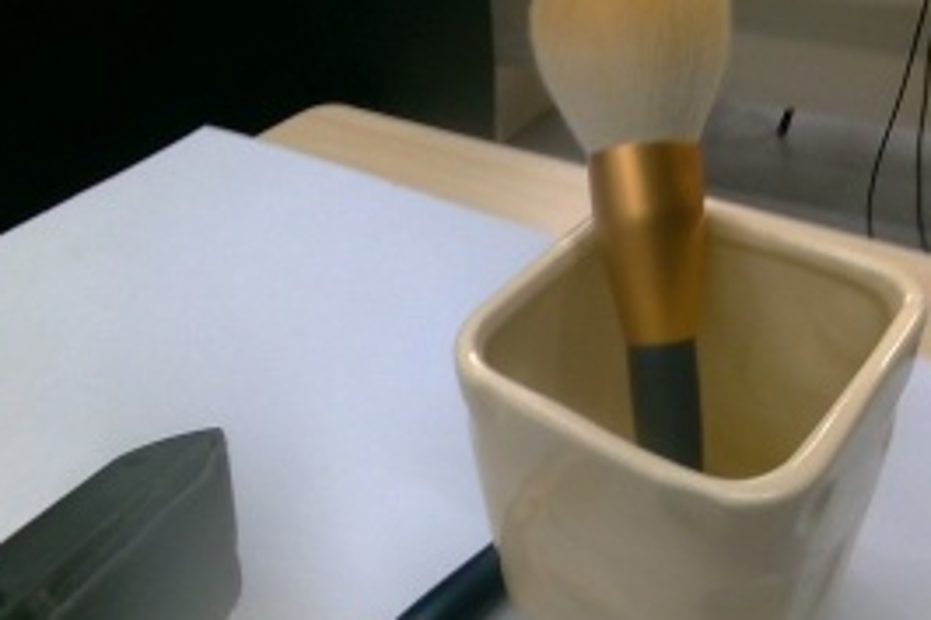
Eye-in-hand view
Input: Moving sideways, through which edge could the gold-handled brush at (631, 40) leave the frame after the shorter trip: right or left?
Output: right
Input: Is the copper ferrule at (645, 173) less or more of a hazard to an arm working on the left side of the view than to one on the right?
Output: less
